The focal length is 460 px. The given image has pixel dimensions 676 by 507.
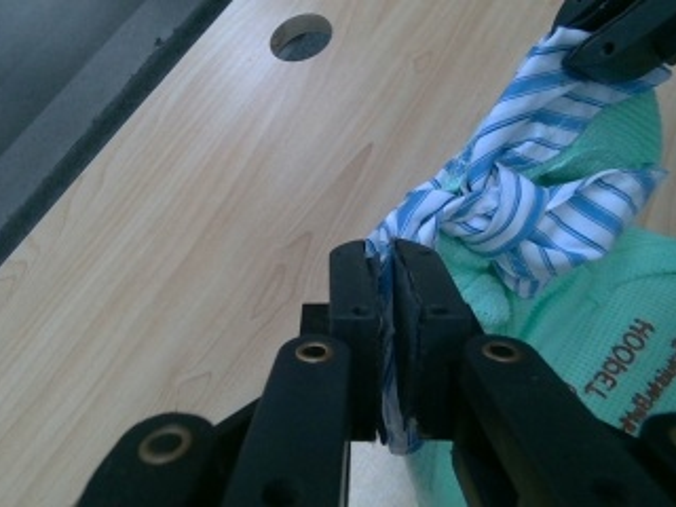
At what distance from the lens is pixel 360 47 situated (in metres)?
0.325

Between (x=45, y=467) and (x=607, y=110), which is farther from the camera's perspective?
(x=45, y=467)

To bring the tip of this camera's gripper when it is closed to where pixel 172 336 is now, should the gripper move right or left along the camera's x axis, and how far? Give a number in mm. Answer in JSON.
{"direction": "left", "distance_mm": 106}

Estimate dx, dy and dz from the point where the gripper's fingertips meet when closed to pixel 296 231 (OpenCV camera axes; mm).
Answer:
(-34, -20, 165)

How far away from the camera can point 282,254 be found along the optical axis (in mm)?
273

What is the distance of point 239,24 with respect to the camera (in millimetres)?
360

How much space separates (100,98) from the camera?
3.616 feet

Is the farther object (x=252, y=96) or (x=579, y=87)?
(x=252, y=96)

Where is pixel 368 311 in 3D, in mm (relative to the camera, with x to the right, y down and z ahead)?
(5, 10, 79)

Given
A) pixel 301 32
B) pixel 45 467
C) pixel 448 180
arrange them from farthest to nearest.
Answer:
pixel 301 32
pixel 45 467
pixel 448 180

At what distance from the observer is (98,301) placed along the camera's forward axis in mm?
285

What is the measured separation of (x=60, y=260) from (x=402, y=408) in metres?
0.297

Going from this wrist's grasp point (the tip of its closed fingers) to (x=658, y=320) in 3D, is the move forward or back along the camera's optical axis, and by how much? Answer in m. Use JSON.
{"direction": "forward", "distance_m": 0.095}

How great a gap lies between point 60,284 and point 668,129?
1.247ft

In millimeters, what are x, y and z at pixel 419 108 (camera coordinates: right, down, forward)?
(52, -93, 295)

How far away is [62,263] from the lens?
0.993 ft

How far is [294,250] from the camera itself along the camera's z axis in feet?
0.894

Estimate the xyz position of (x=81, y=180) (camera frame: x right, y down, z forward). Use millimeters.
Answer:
(-187, -53, 328)

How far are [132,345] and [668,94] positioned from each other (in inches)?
13.61

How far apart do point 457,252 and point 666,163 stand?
20.5cm

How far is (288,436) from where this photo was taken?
55 mm

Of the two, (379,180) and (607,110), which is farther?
(379,180)

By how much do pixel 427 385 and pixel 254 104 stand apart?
11.36 inches

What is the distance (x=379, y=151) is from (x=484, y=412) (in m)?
0.242

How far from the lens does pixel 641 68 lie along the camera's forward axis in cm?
10.5

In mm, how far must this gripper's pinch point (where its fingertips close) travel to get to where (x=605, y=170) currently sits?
64

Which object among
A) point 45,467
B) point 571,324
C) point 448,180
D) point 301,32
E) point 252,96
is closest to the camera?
point 448,180
